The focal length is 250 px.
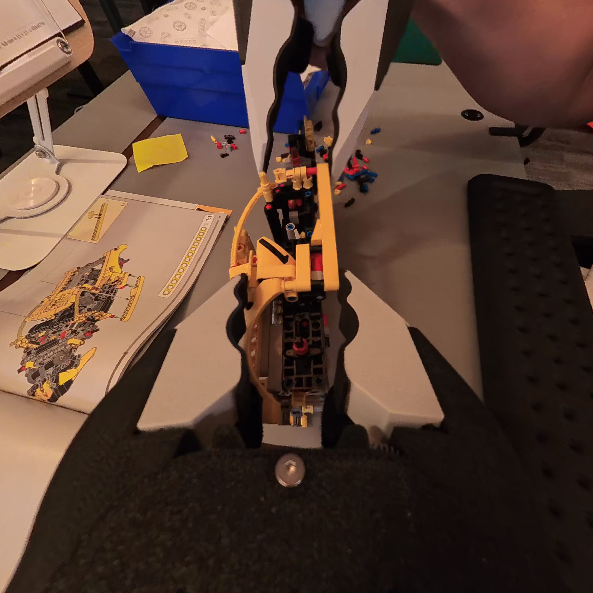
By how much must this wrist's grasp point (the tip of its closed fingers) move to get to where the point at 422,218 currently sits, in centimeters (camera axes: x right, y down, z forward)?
(15.9, -8.3, 16.1)

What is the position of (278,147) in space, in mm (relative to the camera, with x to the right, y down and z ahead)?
(-29, -237, 394)

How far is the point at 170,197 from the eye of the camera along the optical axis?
13.65 inches

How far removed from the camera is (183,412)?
2.52 inches

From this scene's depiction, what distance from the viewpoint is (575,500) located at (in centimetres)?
16.5

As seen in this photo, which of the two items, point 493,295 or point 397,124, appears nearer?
point 493,295

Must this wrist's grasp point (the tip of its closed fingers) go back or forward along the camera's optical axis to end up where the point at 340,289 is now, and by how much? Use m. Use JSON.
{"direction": "back", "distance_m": 0.023}

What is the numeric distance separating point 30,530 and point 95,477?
0.701 ft

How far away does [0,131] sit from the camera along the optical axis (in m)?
1.62

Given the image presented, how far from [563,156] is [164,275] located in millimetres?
2179

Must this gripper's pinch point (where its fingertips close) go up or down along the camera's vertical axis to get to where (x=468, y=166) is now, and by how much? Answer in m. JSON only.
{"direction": "up", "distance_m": 0.173}

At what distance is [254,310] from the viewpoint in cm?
13.0

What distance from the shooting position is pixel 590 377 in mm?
201

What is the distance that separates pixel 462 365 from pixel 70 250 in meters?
0.45

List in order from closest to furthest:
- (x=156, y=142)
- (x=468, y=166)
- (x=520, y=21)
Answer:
(x=520, y=21) → (x=468, y=166) → (x=156, y=142)

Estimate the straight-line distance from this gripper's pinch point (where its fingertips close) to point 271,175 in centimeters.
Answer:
26.6

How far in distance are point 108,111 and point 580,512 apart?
2.559ft

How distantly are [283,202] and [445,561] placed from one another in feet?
0.65

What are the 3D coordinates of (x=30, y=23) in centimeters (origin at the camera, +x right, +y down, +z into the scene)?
(-26.4, -27.1, 24.7)

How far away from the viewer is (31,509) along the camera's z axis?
0.17m

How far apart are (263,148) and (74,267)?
0.27 m

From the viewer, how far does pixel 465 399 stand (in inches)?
2.65

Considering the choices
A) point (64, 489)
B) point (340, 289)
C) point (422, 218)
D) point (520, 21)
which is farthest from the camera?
point (422, 218)

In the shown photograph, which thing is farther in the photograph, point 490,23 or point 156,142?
point 156,142

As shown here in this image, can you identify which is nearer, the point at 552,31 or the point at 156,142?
the point at 552,31

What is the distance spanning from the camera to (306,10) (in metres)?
0.16

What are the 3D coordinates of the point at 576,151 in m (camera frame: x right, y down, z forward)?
(1.622, -0.839, 1.443)
